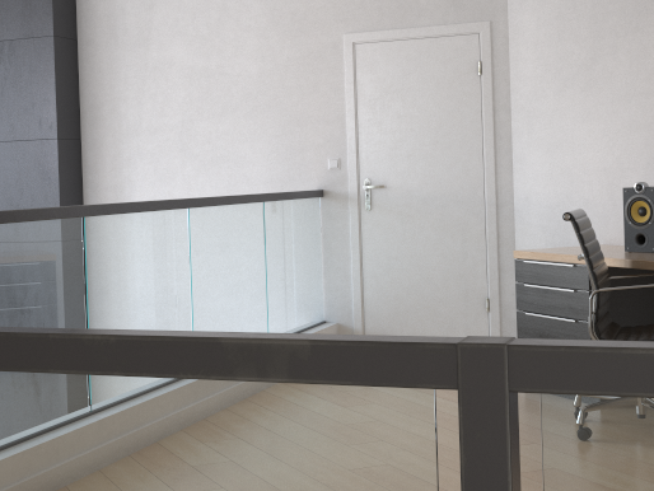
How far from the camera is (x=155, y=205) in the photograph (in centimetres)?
535

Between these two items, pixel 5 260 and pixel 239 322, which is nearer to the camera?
pixel 5 260

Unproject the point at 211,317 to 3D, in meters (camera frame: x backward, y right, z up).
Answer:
(-5.98, -0.61, -0.38)

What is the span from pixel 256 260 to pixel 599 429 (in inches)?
213

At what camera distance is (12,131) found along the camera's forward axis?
26.4 feet

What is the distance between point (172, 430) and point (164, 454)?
3cm

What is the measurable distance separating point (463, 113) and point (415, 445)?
6147 millimetres

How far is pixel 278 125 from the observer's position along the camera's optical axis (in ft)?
25.2

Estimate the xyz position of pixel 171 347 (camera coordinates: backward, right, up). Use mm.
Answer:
(-1331, -184, -121)

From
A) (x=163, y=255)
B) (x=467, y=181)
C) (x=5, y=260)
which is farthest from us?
(x=467, y=181)

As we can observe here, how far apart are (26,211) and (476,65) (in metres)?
3.73

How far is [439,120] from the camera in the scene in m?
7.32

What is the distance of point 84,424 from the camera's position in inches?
55.2

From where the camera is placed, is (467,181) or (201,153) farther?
(201,153)

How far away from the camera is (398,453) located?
127cm

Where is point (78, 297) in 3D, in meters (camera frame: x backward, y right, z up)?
(-4.73, -1.05, -0.22)

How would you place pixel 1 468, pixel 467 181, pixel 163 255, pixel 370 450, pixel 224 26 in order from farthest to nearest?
1. pixel 224 26
2. pixel 467 181
3. pixel 163 255
4. pixel 1 468
5. pixel 370 450

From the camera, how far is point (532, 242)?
23.2 ft

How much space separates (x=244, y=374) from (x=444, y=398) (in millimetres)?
4807

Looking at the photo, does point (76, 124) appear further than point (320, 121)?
Yes

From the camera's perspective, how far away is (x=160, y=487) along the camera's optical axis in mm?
1373

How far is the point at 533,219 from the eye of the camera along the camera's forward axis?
277 inches

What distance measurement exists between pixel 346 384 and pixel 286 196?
574cm
